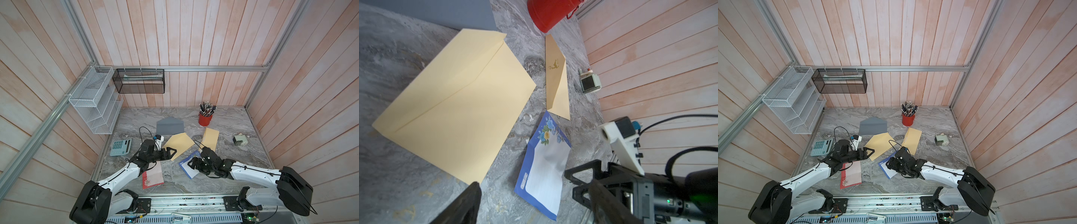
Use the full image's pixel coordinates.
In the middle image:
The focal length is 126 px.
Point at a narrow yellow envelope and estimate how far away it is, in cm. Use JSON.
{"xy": [556, 86], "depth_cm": 29.9}
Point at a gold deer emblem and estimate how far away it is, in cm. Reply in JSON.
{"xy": [554, 65], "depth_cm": 31.8}
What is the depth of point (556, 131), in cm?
31.2
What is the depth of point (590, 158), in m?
0.417
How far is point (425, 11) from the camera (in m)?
0.160
